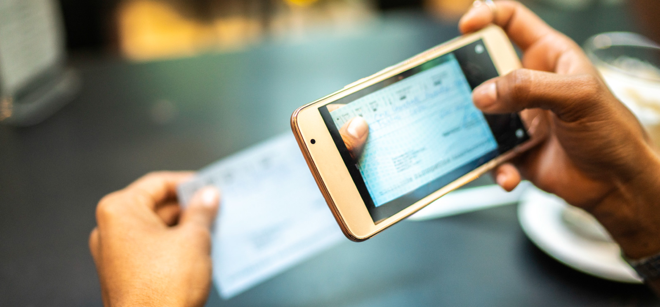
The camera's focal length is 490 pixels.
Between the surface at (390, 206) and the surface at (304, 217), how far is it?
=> 0.079 meters
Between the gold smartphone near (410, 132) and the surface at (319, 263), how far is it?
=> 0.123 meters
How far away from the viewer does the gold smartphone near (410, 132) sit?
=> 0.320 meters
